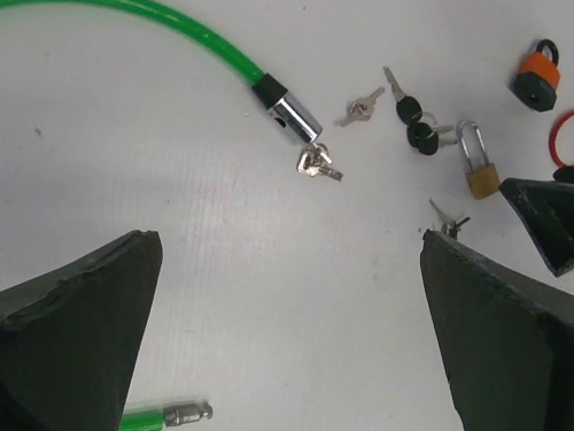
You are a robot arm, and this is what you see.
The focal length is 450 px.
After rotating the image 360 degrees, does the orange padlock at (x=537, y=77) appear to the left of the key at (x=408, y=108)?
no
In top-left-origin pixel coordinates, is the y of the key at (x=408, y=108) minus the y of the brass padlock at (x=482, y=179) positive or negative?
negative
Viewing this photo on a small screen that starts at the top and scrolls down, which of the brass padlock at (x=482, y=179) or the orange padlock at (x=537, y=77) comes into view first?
the orange padlock
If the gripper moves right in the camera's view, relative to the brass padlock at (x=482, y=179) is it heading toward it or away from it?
toward it
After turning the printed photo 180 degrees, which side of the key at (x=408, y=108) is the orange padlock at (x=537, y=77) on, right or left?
left
